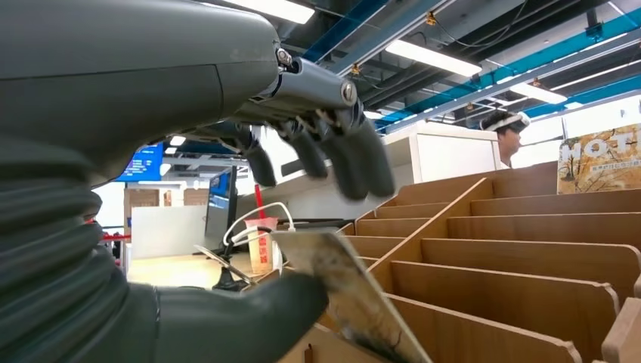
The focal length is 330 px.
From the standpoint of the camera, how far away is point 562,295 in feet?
0.355

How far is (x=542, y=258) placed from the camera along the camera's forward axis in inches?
5.24

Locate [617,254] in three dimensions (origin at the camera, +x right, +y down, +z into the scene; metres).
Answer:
(0.103, 0.025, 0.112)

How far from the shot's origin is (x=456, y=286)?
0.141 meters

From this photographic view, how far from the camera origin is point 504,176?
0.224m

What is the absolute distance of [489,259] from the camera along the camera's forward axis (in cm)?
15.2

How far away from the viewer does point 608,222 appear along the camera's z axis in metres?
0.132

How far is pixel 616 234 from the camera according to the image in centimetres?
13.1

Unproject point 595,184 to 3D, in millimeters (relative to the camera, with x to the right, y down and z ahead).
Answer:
(145, 0, 172)

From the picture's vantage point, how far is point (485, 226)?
0.179 metres

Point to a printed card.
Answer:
(601, 159)
